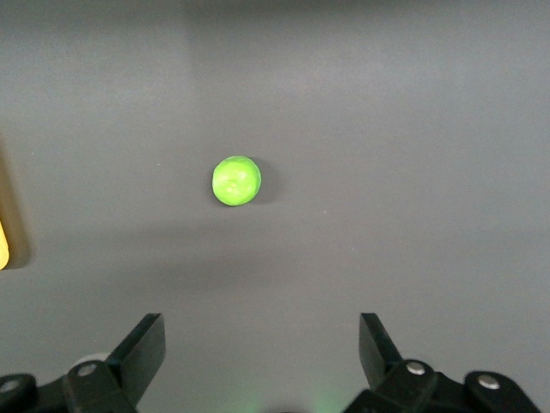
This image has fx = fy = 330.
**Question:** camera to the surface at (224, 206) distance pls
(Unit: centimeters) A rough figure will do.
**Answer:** Approx. 57 cm.

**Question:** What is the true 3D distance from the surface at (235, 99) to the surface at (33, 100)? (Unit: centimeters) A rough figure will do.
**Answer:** Approx. 32 cm.

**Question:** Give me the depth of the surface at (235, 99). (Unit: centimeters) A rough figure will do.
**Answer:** Approx. 53 cm.

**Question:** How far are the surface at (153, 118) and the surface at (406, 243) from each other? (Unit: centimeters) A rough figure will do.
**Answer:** Approx. 48 cm.

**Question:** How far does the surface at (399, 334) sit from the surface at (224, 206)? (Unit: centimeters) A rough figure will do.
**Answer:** Approx. 41 cm.

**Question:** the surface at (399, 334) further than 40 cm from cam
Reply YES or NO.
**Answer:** YES.

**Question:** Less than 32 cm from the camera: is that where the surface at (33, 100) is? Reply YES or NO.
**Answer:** NO.

